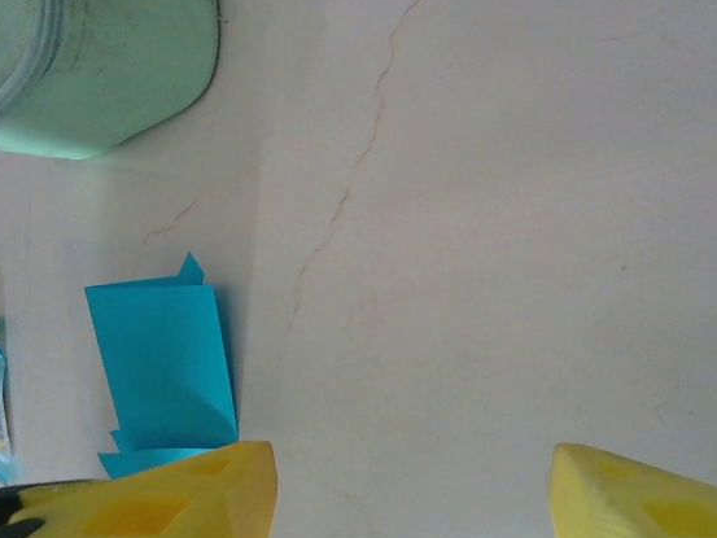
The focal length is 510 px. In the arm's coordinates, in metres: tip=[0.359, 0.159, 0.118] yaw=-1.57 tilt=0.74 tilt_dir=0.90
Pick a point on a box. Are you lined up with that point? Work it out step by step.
Box: pixel (97, 52)
Going straight down, the gripper lands at: (583, 374)
Offset right in the picture ≈ -0.219 m
Offset up in the picture ≈ 0.142 m
Picture right, in the arm's axes = (cos(yaw), sin(yaw)) = (cos(-1.57), sin(-1.57)) = (0.001, -1.000)
Picture up, in the arm's axes = (-sin(yaw), cos(yaw)) = (1.000, 0.001)
Move = offset right × picture right + offset up × picture up = -0.219 × (0.001, -1.000) + 0.142 × (1.000, 0.001) = (0.142, 0.219) m
Goal = tip + move = (0.359, 0.159) + (0.142, 0.219) = (0.501, 0.378) m
Length of the move = √(0.142² + 0.219²) = 0.261 m
Lined up (within 0.02 m)? 0.261 ≥ 0.02, so no
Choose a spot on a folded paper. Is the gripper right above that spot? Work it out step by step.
Folded paper: pixel (162, 363)
Going straight down, the gripper lands at: (583, 374)
Offset right in the picture ≈ -0.247 m
Offset up in the picture ≈ -0.022 m (as if seen from straight overhead; perspective puts the point's pixel above the landing spot)
Picture right, in the arm's axes = (cos(yaw), sin(yaw)) = (cos(-1.57), sin(-1.57)) = (0.001, -1.000)
Picture up, in the arm's axes = (-sin(yaw), cos(yaw)) = (1.000, 0.001)
Move = offset right × picture right + offset up × picture up = -0.247 × (0.001, -1.000) + (-0.022) × (1.000, 0.001) = (-0.022, 0.247) m
Goal = tip + move = (0.359, 0.159) + (-0.022, 0.247) = (0.337, 0.406) m
Length of the move = √((-0.022)² + 0.247²) = 0.248 m
Lined up (within 0.02 m)? 0.248 ≥ 0.02, so no
